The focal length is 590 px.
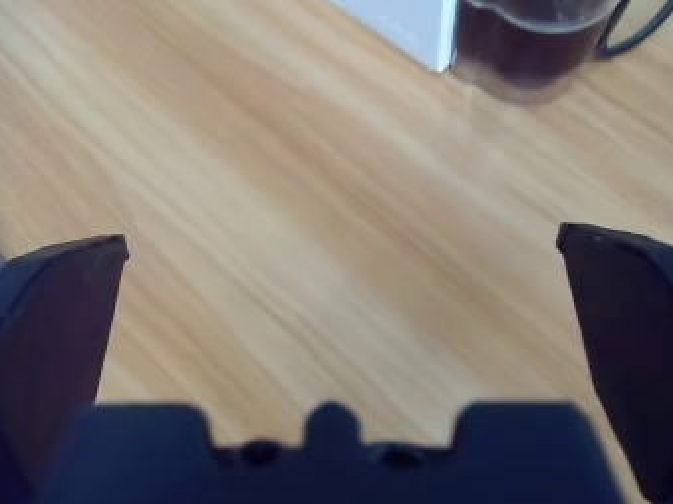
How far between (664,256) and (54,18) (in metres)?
0.445

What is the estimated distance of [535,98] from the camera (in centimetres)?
35.5

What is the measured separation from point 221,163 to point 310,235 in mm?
76

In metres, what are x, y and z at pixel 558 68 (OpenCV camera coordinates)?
(0.122, -0.101, 0.328)

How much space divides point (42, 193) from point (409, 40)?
0.253 m

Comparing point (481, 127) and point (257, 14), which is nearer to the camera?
point (481, 127)

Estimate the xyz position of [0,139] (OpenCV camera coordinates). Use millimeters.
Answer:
(-227, -76, 397)

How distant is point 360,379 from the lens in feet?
1.073

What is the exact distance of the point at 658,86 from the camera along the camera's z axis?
0.359 metres

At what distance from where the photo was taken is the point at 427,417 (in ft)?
1.041

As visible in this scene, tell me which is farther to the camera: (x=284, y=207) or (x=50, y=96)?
(x=50, y=96)

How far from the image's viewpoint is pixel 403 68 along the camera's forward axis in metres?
0.381

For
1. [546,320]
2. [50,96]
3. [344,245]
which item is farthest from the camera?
[50,96]

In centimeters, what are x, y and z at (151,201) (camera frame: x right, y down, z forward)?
(-11.7, -3.2, 37.2)

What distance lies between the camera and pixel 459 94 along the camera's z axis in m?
0.372

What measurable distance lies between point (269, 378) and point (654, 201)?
0.241 m

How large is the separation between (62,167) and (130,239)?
72mm

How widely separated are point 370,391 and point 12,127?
29.7cm

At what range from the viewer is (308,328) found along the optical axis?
33.9 cm

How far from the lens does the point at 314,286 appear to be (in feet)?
1.133

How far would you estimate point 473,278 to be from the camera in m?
0.337

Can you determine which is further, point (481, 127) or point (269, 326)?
point (481, 127)

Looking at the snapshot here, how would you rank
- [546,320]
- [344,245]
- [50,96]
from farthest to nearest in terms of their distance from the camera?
1. [50,96]
2. [344,245]
3. [546,320]
